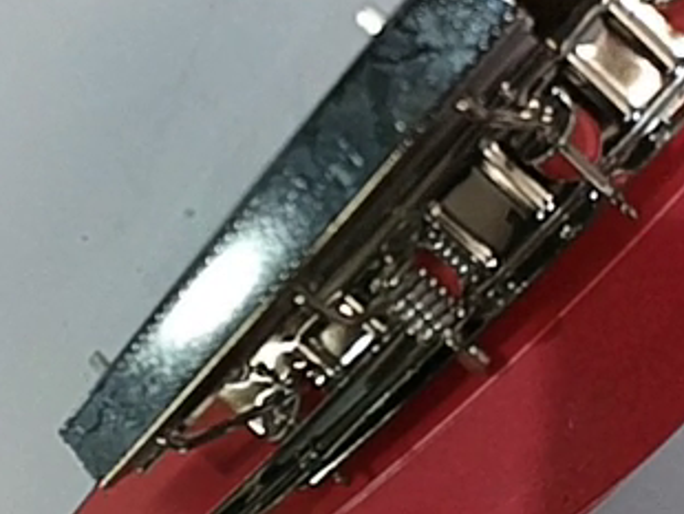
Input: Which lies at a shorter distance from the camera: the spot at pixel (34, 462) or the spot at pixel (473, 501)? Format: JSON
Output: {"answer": "spot at pixel (473, 501)"}
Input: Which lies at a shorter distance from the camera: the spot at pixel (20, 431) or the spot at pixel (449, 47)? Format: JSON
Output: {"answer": "spot at pixel (449, 47)"}
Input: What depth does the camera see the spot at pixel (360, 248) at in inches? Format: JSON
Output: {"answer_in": 3.2}
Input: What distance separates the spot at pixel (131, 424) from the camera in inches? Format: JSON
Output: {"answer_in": 3.5}
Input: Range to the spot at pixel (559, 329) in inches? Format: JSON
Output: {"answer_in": 3.3}
